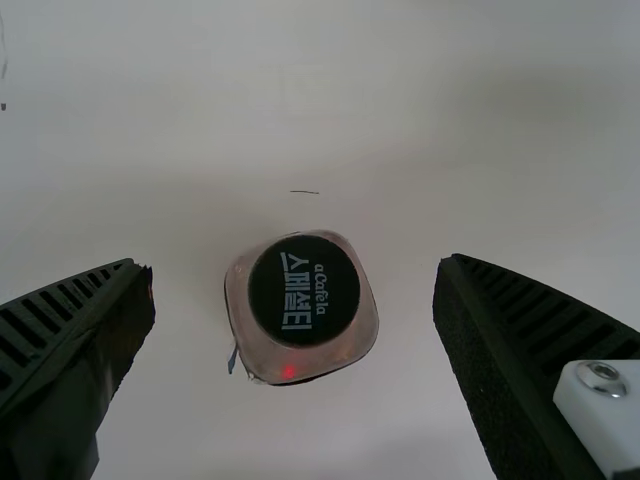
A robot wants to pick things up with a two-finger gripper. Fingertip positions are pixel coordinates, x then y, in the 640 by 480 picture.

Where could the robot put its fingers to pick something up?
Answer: [[213, 302], [370, 329]]

